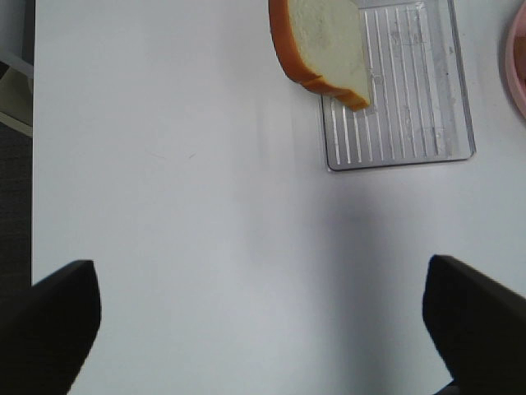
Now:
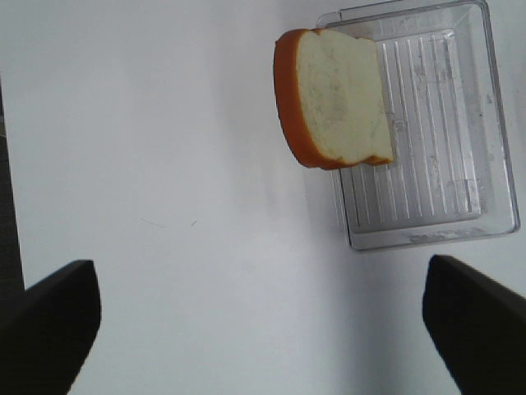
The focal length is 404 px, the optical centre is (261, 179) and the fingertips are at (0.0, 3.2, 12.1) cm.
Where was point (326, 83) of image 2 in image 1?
[312, 13]
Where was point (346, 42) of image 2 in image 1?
out of view
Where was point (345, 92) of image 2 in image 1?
[329, 28]
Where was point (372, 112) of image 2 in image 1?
[352, 56]
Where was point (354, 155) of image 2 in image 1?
[335, 81]
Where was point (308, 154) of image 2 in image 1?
[292, 61]
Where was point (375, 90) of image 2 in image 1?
[355, 41]
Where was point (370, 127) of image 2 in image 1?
[350, 66]
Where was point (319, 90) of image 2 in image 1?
[305, 15]
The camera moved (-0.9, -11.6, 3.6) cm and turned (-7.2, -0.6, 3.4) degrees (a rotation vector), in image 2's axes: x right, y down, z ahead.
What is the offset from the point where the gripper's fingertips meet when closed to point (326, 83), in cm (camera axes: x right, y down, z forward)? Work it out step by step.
Match in image 1: (312, 13)
Lens distortion: small
With the camera's turn undone = (312, 13) rotated by (7.2, 0.6, -3.4) degrees = (308, -53)
Shift in y = -53 − 83 = -136 px
Pixels from centre = -53 − 179 = -232 px
Depth = (focal length × move down − pixels from centre × move ahead) / shift = (404 × (-11.6) − (-232) × 3.6) / (-136) = (-4686.4 − (-835.2)) / (-136) = -3851.2 / (-136) = 28.3 cm
Right of the camera = (x − centre x) × depth / focal length = (326 − 261) × 28.3 / 404 = 4.6 cm
Down from the camera = (y − centre y) × depth / focal length = (83 − 179) × 28.3 / 404 = -6.7 cm
From the fingertips = (right, down, depth) − fingertips = (4.6, -6.7, 28.3) − (0.0, 3.2, 12.1) = (4.6, -9.9, 16.2) cm
Is that point where the fingertips would close? no
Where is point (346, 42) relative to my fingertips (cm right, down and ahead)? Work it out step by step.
Match in image 1: out of view, so can't triangulate
Estimated depth ≈ 31.4 cm
Right of the camera = (x − centre x) × depth / focal length = (346 − 261) × 31.4 / 404 = 6.6 cm
Down from the camera = (y − centre y) × depth / focal length = (42 − 179) × 31.4 / 404 = -10.6 cm
From the fingertips = (right, down, depth) − fingertips = (6.6, -10.6, 31.4) − (0.0, 3.2, 12.1) = (6.6, -13.8, 19.3) cm
Is that point where the fingertips would close? no
